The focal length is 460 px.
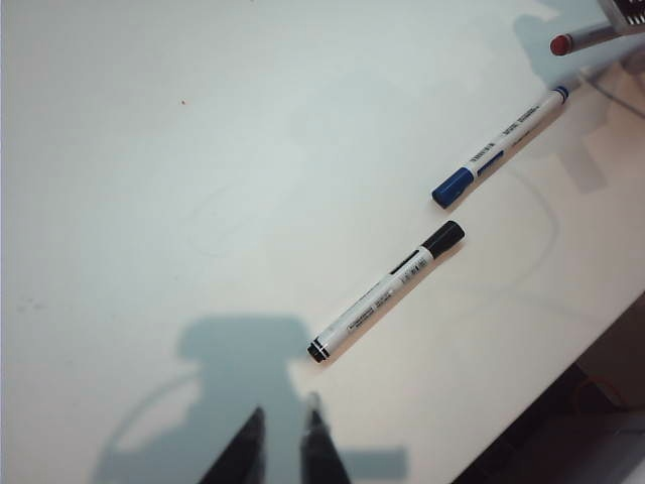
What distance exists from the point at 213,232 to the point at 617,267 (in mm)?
307

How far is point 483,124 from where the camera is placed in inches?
14.96

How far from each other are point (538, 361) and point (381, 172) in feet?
0.593

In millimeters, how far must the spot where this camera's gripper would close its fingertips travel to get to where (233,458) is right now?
14

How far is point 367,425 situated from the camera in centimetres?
31.3

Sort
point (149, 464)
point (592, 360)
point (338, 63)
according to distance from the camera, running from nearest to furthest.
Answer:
point (149, 464) < point (338, 63) < point (592, 360)

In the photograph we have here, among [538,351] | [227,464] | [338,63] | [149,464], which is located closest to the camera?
[227,464]

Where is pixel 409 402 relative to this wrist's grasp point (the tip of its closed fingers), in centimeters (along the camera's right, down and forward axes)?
(6.3, 7.2, 22.2)

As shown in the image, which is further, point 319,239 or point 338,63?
point 338,63

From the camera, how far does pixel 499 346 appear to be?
32.9cm

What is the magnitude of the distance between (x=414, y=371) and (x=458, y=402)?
35 millimetres

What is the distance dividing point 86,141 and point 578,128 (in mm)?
402

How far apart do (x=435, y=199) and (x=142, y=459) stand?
27.8cm

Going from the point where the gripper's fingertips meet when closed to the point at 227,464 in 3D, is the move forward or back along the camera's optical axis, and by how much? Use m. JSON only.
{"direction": "back", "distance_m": 0.017}

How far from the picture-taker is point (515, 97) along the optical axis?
388 mm

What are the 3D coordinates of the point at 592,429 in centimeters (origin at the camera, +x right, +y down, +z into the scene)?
(41.5, 29.6, 73.1)

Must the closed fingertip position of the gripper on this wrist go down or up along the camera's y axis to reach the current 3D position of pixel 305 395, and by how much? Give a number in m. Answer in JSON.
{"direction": "down", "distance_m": 0.068}

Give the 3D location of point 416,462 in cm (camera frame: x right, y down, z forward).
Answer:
(5.7, 14.6, 30.6)

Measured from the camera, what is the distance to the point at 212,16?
0.407m

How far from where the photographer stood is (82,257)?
344 millimetres

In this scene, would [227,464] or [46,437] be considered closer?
[227,464]

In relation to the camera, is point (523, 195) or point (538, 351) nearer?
point (538, 351)

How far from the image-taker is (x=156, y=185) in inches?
14.23

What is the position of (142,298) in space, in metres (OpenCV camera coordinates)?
(-0.138, 0.041, 0.336)

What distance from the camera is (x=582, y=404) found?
93.9cm

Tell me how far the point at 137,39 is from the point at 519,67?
0.331 m

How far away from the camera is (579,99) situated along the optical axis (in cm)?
38.8
